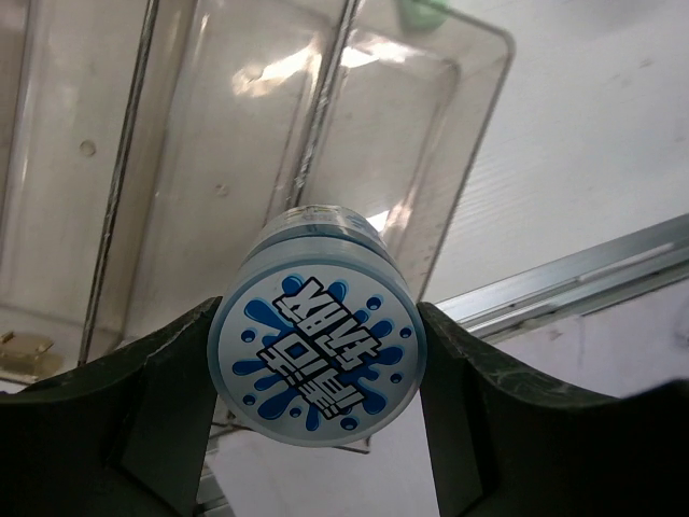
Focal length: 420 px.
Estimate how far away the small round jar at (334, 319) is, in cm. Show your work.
Physical size ≈ 6.3 cm
Endpoints: (215, 387), (403, 281)
Size in pixels = √((403 − 215)² + (387 − 281)²) = 216 px
Depth = focal length × physical size / size in pixels = 420 × 6.3 / 216 = 12.2 cm
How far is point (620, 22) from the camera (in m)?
0.250
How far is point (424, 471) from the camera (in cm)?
31.8
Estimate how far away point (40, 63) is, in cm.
22.6
